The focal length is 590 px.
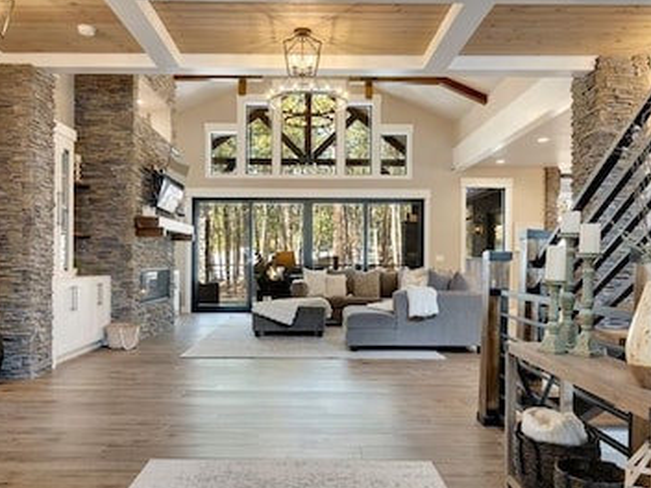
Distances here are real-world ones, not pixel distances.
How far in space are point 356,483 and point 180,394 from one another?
7.58 feet

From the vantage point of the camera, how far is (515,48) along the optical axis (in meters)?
5.27

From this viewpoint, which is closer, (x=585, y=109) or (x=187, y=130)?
(x=585, y=109)

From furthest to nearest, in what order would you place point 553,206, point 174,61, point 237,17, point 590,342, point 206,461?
point 553,206
point 174,61
point 237,17
point 206,461
point 590,342

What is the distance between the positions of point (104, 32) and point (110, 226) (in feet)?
11.0

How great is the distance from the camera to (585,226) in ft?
7.96

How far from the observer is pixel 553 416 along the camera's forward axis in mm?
2512

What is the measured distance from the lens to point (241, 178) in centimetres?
1221

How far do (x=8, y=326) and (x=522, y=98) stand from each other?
22.2 feet

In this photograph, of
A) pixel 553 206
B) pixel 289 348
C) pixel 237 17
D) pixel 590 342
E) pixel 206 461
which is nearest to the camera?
pixel 590 342

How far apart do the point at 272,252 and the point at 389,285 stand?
296 centimetres

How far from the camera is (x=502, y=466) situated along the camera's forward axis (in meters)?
3.22

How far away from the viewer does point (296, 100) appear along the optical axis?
11877 millimetres

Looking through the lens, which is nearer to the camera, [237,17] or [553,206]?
[237,17]

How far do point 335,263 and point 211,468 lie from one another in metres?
9.35

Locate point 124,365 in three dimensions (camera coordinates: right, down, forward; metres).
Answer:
(-2.09, 1.26, 6.12)

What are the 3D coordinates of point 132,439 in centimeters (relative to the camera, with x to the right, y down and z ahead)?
(-119, 120, 361)

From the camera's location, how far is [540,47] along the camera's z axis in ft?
17.0

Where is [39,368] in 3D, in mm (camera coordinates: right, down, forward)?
(-2673, 1171, 5493)

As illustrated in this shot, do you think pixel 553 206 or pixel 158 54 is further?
pixel 553 206

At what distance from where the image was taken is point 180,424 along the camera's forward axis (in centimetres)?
394

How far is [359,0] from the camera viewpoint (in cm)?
404

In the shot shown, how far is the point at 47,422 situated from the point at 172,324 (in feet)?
18.2
